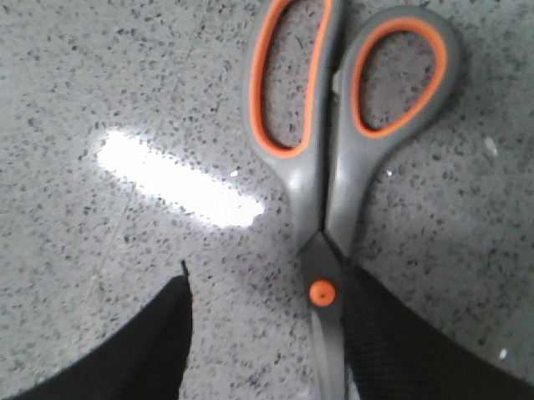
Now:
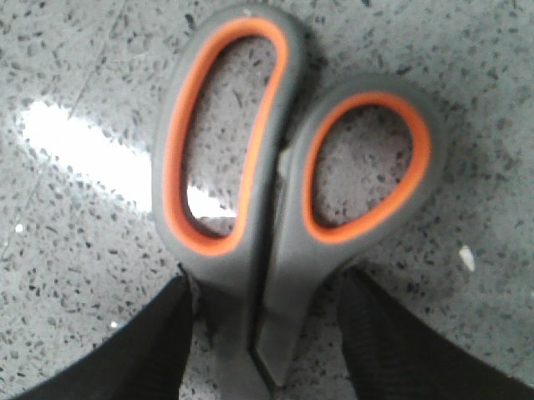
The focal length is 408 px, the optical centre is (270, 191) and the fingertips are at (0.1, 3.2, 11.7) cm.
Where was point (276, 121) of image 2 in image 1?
[327, 50]
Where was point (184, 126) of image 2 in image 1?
[262, 65]
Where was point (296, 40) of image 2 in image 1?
out of view
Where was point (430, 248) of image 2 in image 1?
[459, 141]
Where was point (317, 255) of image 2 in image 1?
[366, 148]
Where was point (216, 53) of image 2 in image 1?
[281, 10]
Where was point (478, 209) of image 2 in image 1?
[496, 105]
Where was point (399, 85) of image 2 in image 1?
[419, 12]
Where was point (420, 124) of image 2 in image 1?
[438, 38]
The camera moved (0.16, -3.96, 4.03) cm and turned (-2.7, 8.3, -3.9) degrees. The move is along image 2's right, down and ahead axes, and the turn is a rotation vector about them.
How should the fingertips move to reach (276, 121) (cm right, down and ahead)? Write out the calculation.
Same point in image 1: (327, 50)
Lens distortion: small
With the camera's turn undone = (327, 50) rotated by (2.7, -8.3, 3.9) degrees = (278, 32)
Shift in y = 32 − 121 = -89 px
Pixels from centre = 32 − 191 = -159 px
Depth = (focal length × move down − pixels from centre × move ahead) / shift = (408 × (-3.96) − (-159) × 4.03) / (-89) = (-1615.68 − (-640.77)) / (-89) = -974.91 / (-89) = 11.0 cm
Right of the camera = (x − centre x) × depth / focal length = (276 − 270) × 11.0 / 408 = 0.2 cm
Down from the camera = (y − centre y) × depth / focal length = (121 − 191) × 11.0 / 408 = -1.9 cm
From the fingertips = (right, down, depth) − fingertips = (0.2, -1.9, 11.0) − (0.1, 3.2, 11.7) = (0.1, -5.1, -0.7) cm
Between the fingers? no
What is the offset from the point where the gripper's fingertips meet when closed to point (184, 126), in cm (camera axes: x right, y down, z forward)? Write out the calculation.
Same point in image 1: (262, 65)
Lens distortion: small
With the camera's turn undone = (262, 65) rotated by (2.7, -8.3, 3.9) degrees = (211, 40)
Shift in y = 40 − 126 = -86 px
Pixels from centre = 40 − 191 = -151 px
Depth = (focal length × move down − pixels from centre × move ahead) / shift = (408 × (-3.96) − (-151) × 4.03) / (-86) = (-1615.68 − (-608.53)) / (-86) = -1007.15 / (-86) = 11.7 cm
Right of the camera = (x − centre x) × depth / focal length = (184 − 270) × 11.7 / 408 = -2.5 cm
Down from the camera = (y − centre y) × depth / focal length = (126 − 191) × 11.7 / 408 = -1.9 cm
From the fingertips = (right, down, depth) − fingertips = (-2.5, -1.9, 11.7) − (0.1, 3.2, 11.7) = (-2.6, -5.1, 0.0) cm
Between the fingers? no
